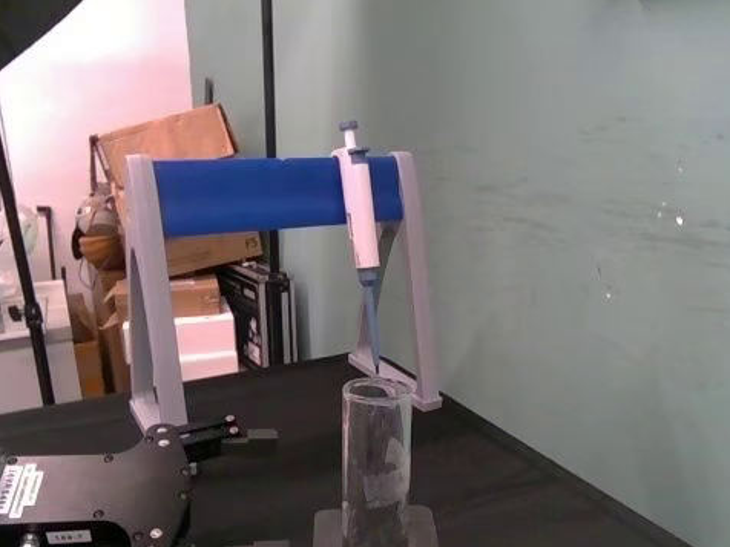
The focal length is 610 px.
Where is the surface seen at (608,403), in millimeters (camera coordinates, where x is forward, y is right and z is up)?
(855, 342, -185)

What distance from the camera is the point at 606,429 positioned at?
0.86m

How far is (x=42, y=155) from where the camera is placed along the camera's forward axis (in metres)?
2.32

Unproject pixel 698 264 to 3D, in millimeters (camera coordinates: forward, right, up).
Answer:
(723, 390, 10)

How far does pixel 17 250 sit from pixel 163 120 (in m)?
0.80

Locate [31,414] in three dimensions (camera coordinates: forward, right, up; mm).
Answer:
(632, -365, -154)

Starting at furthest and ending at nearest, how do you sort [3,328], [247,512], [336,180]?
[3,328] > [336,180] > [247,512]

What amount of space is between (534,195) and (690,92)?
10.37 inches

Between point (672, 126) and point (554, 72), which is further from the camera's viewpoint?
point (554, 72)

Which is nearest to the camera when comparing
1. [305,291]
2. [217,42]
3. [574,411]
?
[574,411]

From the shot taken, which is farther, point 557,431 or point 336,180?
point 557,431

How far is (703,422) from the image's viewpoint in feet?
2.41

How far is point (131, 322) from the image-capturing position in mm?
589

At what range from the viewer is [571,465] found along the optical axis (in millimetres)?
927

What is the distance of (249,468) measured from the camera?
1.791 ft

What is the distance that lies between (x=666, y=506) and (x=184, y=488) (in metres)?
0.72

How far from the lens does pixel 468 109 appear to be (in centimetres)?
104.2

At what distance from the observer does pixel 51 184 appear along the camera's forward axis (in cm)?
235.6

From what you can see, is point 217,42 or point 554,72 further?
point 217,42

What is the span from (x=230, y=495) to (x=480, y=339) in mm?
663

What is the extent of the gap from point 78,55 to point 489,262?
2.01 meters

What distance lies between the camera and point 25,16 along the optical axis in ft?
3.35

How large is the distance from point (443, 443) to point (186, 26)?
234.7 centimetres
